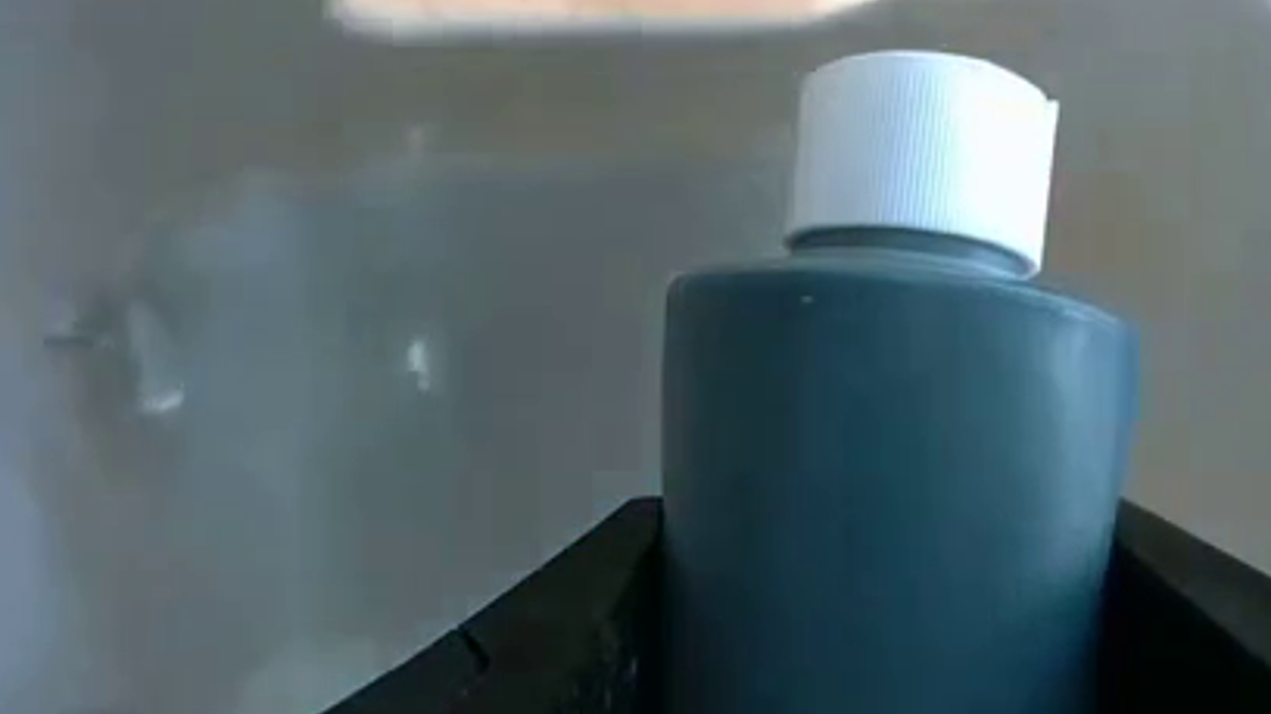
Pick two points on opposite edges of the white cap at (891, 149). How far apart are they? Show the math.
Physical size ≈ 2.3 cm
Opposite edges: (799, 136), (1049, 173)
Size in the image = √((1049 − 799)² + (173 − 136)²) = 253 px
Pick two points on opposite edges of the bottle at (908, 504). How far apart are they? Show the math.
Physical size ≈ 3.9 cm
Opposite edges: (664, 492), (1112, 514)
Size in the image = √((1112 − 664)² + (514 − 492)²) = 449 px
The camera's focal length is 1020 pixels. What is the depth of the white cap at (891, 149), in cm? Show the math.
Depth = focal length × physical size / size in the image = 1020 × 2.3 / 253 = 9.3 cm
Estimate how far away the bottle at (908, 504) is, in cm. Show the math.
Depth = focal length × physical size / size in the image = 1020 × 3.9 / 449 = 8.9 cm
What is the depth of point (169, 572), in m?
0.135
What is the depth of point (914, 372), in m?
0.081
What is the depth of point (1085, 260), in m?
0.201
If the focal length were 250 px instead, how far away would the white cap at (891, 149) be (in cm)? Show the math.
Depth = focal length × physical size / size in the image = 250 × 2.3 / 253 = 2.3 cm
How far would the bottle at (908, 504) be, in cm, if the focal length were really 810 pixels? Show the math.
Depth = focal length × physical size / size in the image = 810 × 3.9 / 449 = 7.0 cm
